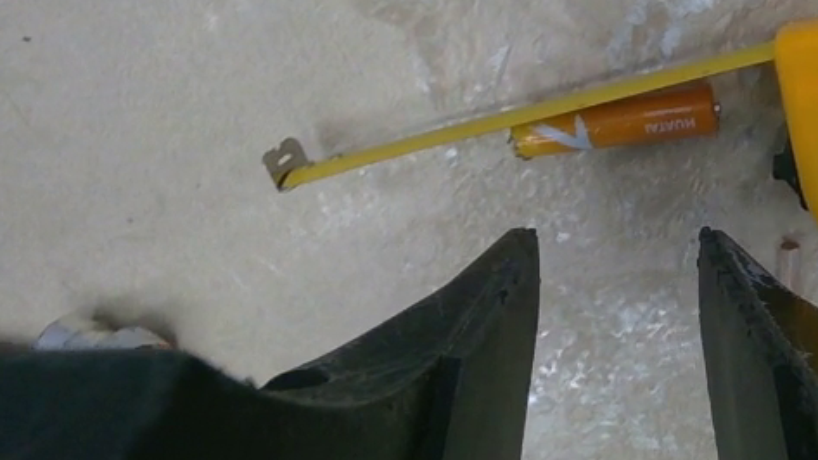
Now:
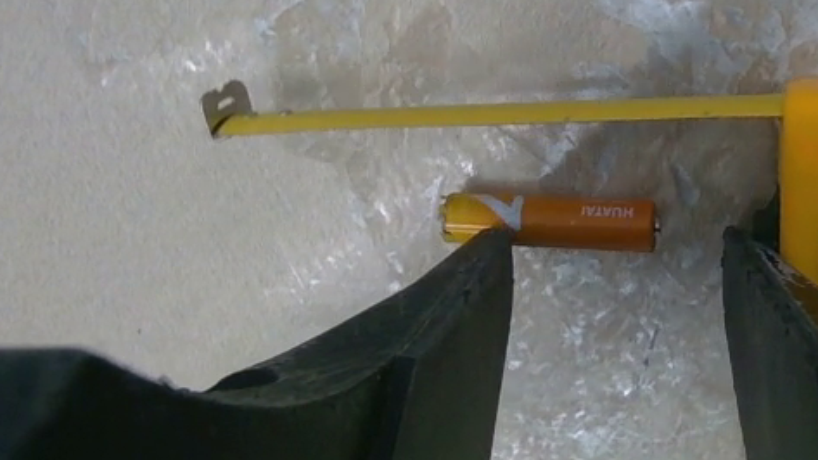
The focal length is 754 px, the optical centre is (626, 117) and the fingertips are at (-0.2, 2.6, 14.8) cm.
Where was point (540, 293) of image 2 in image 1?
[594, 169]
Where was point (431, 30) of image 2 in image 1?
out of view
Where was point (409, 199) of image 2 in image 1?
[473, 66]
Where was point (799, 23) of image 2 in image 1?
out of view
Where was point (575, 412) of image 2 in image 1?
[618, 286]
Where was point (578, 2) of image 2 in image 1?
out of view
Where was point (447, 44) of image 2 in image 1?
out of view
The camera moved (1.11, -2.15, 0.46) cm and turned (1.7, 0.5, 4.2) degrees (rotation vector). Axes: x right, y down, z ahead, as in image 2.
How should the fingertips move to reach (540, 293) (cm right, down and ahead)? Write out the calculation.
In image 1: (594, 169)
Lens distortion: small
Without the rotation = (594, 169) rotated by (-1.7, -0.5, -4.2) degrees = (592, 194)
Disparity in y = 194 - 293 = -99 px
Pixels from centre = 194 - 117 = 77 px
Depth = (focal length × move down - pixels from centre × move ahead) / disparity = (754 × (-2.15) - 77 × 0.46) / (-99) = (-1621.1 - 35.42) / (-99) = -1656.52 / (-99) = 16.7 cm
Right of the camera = (x - centre x) × depth / focal length = (540 - 626) × 16.7 / 754 = -1.9 cm
Down from the camera = (y - centre y) × depth / focal length = (293 - 117) × 16.7 / 754 = 3.9 cm
From the fingertips = (right, down, depth) - fingertips = (-1.9, 3.9, 16.7) - (-0.2, 2.6, 14.8) = (-1.7, 1.3, 1.9) cm
Would closing now pinch that exact spot? no
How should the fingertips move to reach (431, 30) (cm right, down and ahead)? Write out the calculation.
In image 1: out of view, so can't triangulate
Estimated depth ≈ 15.3 cm
Right of the camera = (x - centre x) × depth / focal length = (431 - 626) × 15.3 / 754 = -4.0 cm
Down from the camera = (y - centre y) × depth / focal length = (30 - 117) × 15.3 / 754 = -1.8 cm
From the fingertips = (right, down, depth) - fingertips = (-4.0, -1.8, 15.3) - (-0.2, 2.6, 14.8) = (-3.8, -4.4, 0.5) cm
Would closing now pinch that exact spot? no
